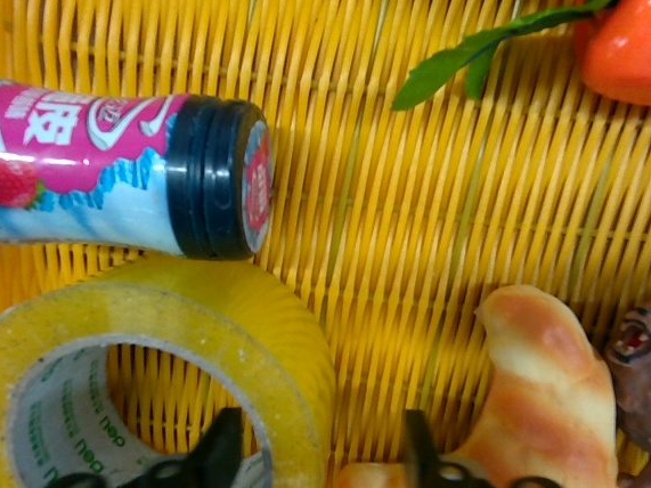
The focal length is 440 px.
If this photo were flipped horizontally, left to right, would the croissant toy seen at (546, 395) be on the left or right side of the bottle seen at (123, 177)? left
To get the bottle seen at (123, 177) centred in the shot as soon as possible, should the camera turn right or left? left
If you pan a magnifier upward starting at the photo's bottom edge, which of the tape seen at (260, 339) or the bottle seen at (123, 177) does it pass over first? the tape
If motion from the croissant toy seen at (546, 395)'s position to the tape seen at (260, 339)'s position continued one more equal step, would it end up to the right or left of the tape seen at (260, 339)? left
